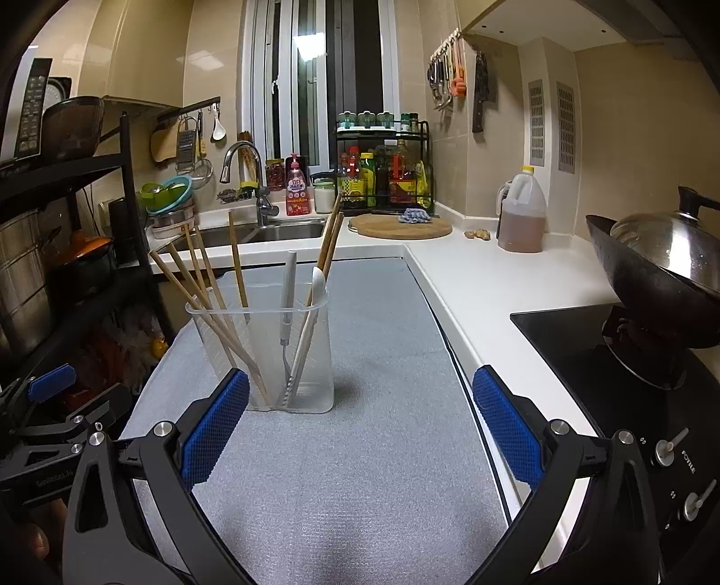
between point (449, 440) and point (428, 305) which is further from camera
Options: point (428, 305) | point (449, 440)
point (428, 305)

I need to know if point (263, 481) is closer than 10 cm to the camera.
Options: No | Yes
No

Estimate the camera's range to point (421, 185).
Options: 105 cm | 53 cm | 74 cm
105 cm

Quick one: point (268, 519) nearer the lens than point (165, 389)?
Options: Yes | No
Yes

